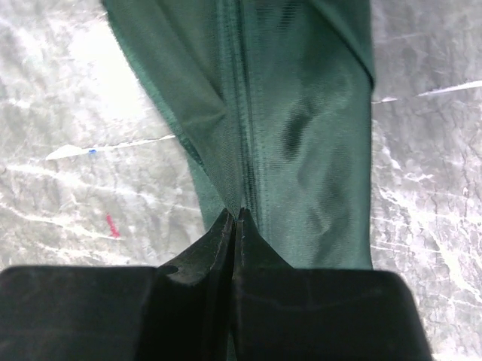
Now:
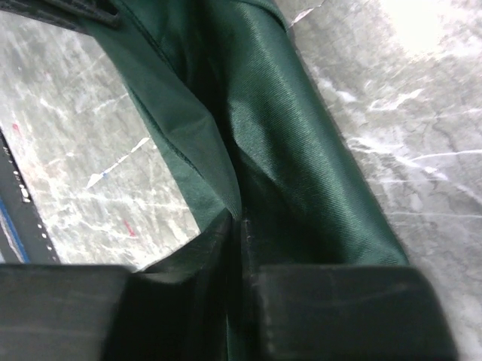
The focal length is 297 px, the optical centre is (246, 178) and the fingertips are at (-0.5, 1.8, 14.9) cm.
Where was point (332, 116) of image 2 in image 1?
[382, 173]
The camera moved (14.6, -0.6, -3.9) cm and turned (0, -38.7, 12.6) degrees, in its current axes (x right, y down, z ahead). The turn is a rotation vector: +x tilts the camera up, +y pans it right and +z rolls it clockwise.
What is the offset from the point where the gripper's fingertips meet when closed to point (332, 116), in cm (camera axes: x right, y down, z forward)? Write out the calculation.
Same point in image 1: (382, 173)
Lens distortion: small
Corrected for the turn = (382, 173) rotated by (0, 38.7, -12.6) degrees = (820, 71)
Parallax in x = 820 - 332 = 488 px
Pixels from centre = 820 - 246 = 574 px
Depth = (focal length × move right - pixels from centre × move ahead) / parallax = (297 × 14.6 - 574 × (-3.9)) / 488 = (4336.2 - (-2238.6)) / 488 = 6574.8 / 488 = 13.5 cm
Right of the camera = (x - centre x) × depth / focal length = (332 - 246) × 13.5 / 297 = 3.9 cm
Down from the camera = (y - centre y) × depth / focal length = (116 - 178) × 13.5 / 297 = -2.8 cm
From the fingertips = (right, down, depth) - fingertips = (3.9, -2.8, 13.5) - (-0.5, 1.8, 14.9) = (4.4, -4.6, -1.4) cm
Between the fingers? no
